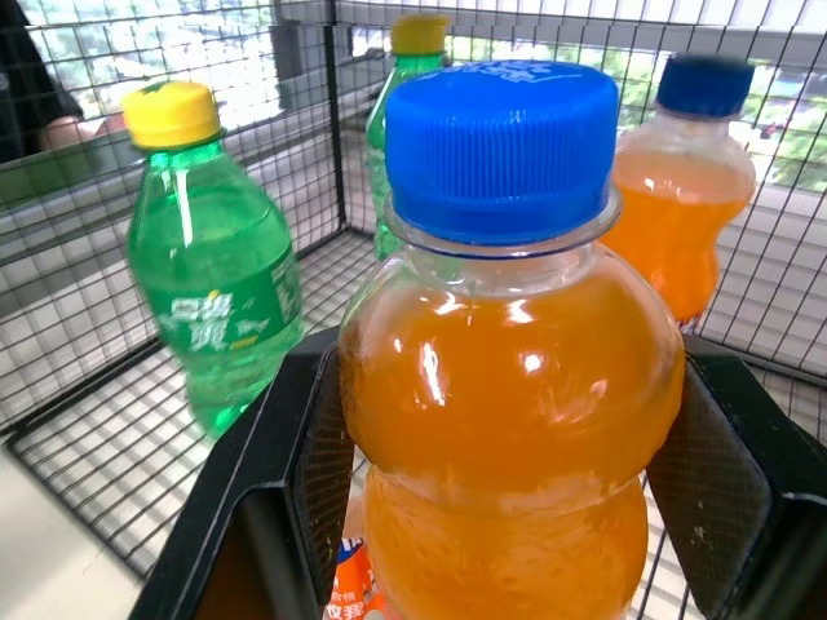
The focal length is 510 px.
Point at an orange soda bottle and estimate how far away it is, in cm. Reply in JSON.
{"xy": [512, 386], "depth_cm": 6.6}
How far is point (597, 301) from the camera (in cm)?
6.8
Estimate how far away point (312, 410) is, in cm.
7.1
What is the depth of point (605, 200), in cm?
6.5
